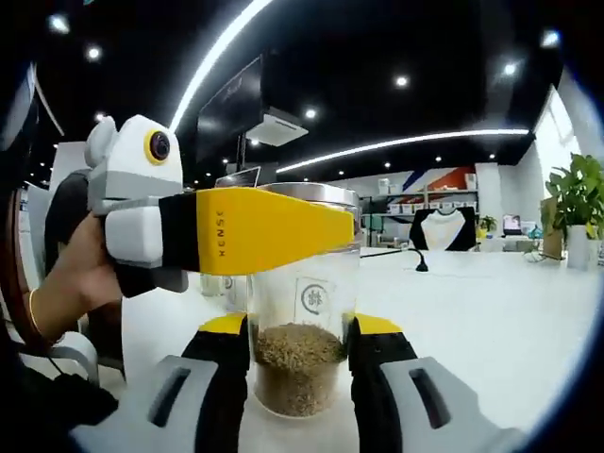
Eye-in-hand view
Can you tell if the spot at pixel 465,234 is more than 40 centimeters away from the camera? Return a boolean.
True
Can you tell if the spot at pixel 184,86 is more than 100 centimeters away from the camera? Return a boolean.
True
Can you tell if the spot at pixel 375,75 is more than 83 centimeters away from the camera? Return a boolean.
True
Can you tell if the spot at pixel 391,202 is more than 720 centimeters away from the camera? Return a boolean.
False
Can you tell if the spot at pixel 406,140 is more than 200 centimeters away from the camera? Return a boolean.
True
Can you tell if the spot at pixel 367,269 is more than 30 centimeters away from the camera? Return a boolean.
True
